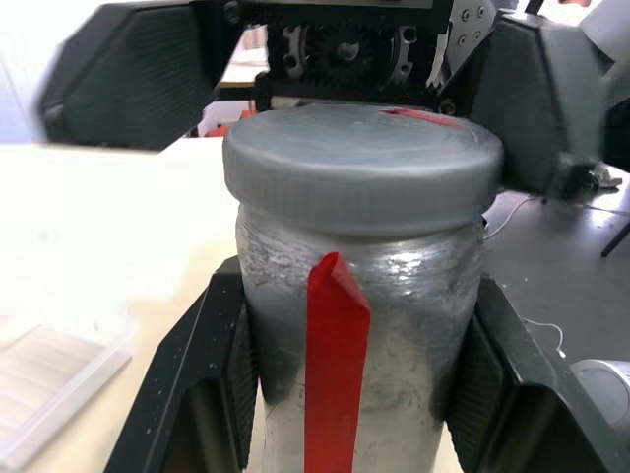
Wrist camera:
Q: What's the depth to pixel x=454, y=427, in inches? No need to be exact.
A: Somewhere near 3 in.
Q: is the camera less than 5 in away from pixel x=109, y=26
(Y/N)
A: Y
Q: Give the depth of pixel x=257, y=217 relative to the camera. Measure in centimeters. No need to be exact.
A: Looks like 6 cm.
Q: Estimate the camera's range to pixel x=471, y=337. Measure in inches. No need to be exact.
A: 3 in or so.
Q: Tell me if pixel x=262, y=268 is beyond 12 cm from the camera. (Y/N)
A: N
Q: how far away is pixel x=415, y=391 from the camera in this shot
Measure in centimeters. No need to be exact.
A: Estimated at 7 cm.
